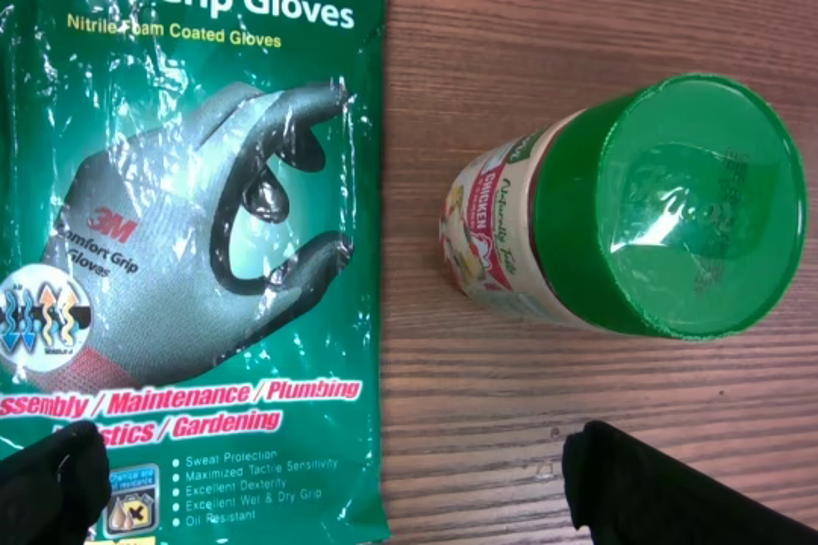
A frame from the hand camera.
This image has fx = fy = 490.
[request] Poking the lid so it drifts toward the packet at (171, 120): left or right side, as the camera sees it?
[reply] Right
[request] After a top-bottom mirror of this image, would the lid sit in the left or right half?
[reply] Right
[request] If I nudge the packet at (171, 120) horizontally to increase its separation from the gripper, does it move left or right?
[reply] Left
